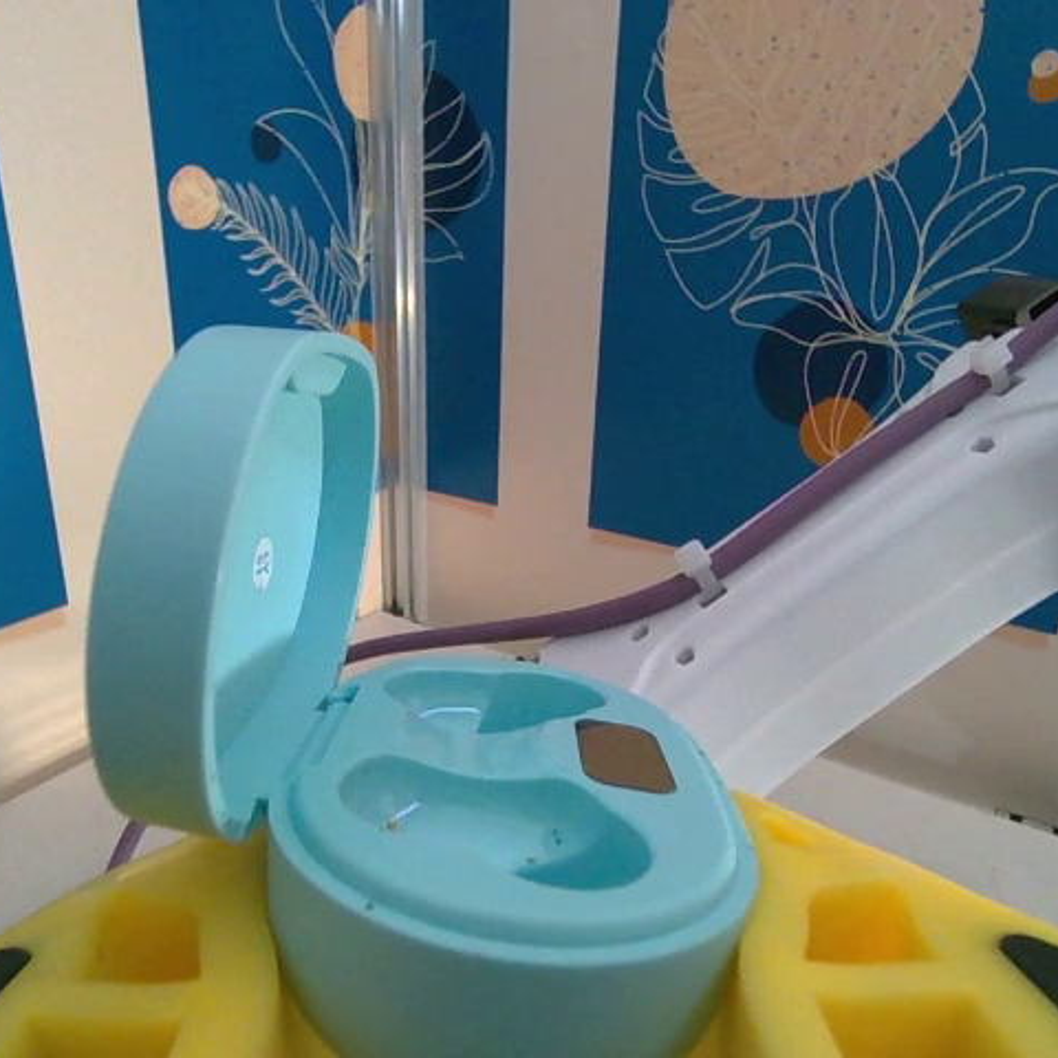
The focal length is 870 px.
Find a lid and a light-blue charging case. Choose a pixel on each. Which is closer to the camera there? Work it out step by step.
Lid: at (261, 616), depth ≈ 9.0 cm
Light-blue charging case: at (477, 898), depth ≈ 5.9 cm
Depths: 5.9 < 9.0
Closer to the camera: light-blue charging case
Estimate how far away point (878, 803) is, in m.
0.67
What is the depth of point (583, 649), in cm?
24.5
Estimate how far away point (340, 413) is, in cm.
9.5
